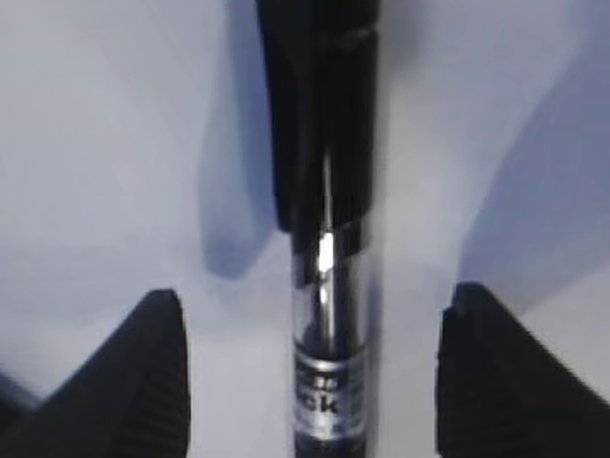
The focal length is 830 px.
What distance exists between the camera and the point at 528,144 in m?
0.109

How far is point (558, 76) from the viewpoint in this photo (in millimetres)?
103

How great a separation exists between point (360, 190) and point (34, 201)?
0.055 meters

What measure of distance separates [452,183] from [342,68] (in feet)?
0.084

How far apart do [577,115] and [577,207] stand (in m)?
0.014

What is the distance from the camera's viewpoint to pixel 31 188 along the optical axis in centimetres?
13.1

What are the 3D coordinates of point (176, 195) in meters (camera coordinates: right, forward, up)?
(-0.019, 0.126, 0.005)

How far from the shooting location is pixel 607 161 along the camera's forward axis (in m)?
0.108

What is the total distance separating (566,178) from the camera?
0.111m

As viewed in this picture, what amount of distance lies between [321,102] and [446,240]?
31mm

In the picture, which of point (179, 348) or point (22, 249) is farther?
point (22, 249)

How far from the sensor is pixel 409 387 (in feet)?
0.450

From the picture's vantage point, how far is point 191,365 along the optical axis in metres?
0.145

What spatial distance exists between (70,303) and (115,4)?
2.18 inches

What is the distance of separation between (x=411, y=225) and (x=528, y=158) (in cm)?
2.0

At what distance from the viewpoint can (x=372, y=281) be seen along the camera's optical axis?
127mm

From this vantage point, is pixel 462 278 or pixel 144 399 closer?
pixel 144 399

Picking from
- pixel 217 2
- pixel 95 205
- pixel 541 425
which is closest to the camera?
pixel 541 425

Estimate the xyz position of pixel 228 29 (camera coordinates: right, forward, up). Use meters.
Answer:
(-0.010, 0.109, 0.027)

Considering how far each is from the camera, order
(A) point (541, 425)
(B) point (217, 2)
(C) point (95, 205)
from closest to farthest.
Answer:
(A) point (541, 425)
(B) point (217, 2)
(C) point (95, 205)

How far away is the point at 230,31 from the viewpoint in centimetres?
10.9

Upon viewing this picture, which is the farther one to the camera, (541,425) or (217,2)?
(217,2)

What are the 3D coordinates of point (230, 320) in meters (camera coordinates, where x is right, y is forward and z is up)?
(-0.012, 0.137, -0.015)
